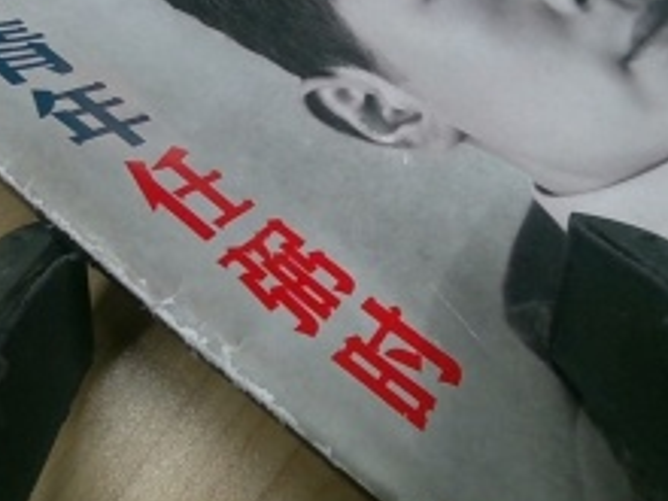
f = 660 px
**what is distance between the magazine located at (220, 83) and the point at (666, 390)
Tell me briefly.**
Around 8 centimeters, point to point.

